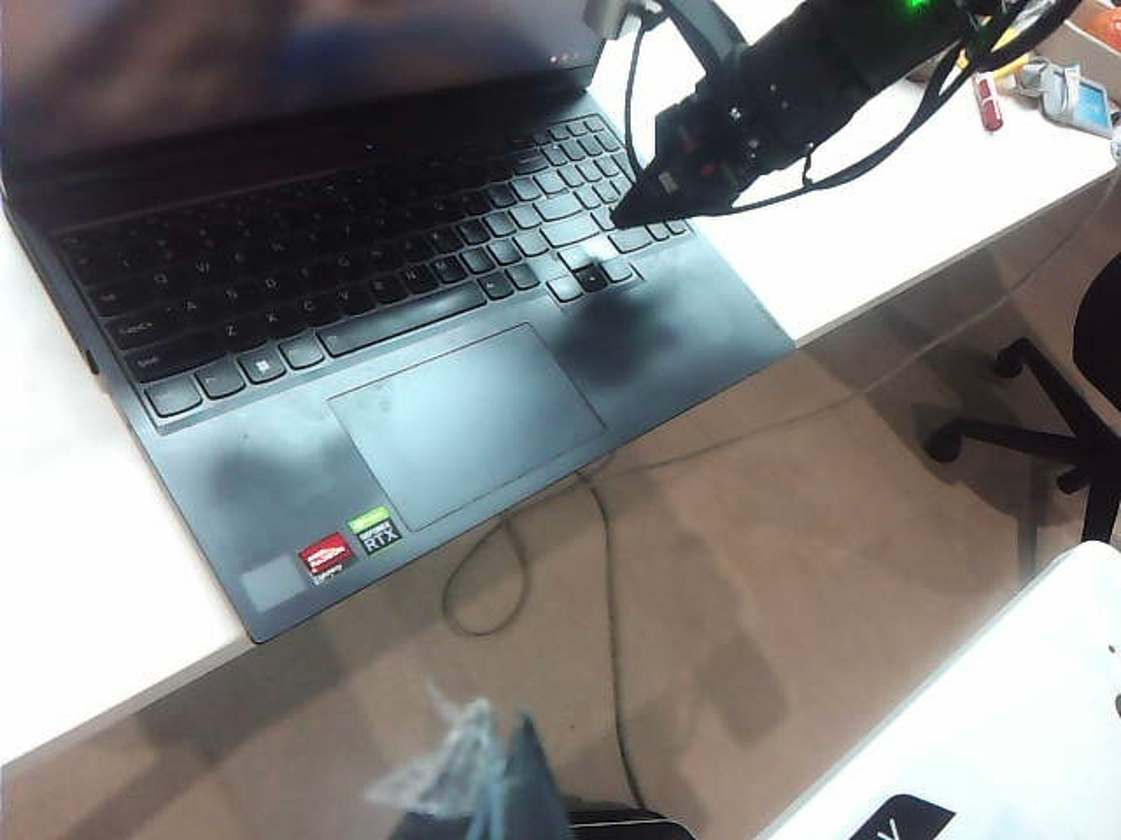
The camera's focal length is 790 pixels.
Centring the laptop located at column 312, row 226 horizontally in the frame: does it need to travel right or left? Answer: Right.
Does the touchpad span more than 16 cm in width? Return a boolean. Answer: False
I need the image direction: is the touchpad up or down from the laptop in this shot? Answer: Down.
